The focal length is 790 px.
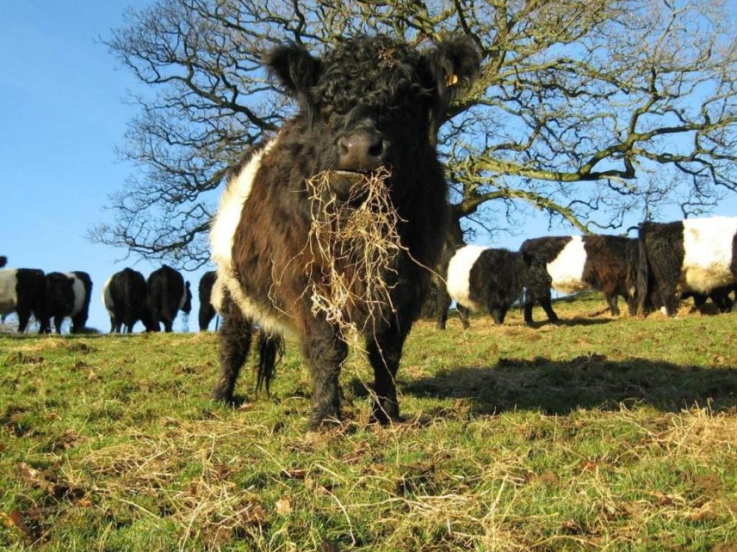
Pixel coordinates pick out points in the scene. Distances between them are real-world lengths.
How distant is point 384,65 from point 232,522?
3314 millimetres

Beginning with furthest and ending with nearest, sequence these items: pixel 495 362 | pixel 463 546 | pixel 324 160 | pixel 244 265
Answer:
pixel 495 362 > pixel 244 265 > pixel 324 160 > pixel 463 546

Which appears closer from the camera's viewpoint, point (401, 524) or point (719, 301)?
point (401, 524)

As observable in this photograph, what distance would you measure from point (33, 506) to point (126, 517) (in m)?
0.51

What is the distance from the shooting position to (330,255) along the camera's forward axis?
18.1ft

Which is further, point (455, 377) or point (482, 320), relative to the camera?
point (482, 320)

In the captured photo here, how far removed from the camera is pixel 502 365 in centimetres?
912

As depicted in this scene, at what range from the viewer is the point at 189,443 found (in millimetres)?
5068

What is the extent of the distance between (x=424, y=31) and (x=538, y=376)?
45.7 feet

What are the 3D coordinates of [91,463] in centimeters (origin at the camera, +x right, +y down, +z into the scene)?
(-166, 113, 475)

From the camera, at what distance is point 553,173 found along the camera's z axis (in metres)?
20.5

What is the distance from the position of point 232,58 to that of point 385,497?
762 inches

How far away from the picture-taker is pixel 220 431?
5549mm

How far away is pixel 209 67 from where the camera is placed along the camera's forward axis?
21.8 m

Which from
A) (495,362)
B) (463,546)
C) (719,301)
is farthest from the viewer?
(719,301)

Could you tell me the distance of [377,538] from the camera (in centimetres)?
363

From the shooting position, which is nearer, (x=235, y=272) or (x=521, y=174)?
(x=235, y=272)

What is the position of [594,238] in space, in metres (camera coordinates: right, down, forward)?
(5.59, -0.93, 19.51)

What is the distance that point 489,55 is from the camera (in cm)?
2004

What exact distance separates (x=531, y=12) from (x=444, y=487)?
17.7 meters

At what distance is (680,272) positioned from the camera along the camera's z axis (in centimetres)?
1754

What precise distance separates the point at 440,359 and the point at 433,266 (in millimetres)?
3789

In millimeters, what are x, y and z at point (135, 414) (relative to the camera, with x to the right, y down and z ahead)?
(-1883, 1117, 6383)
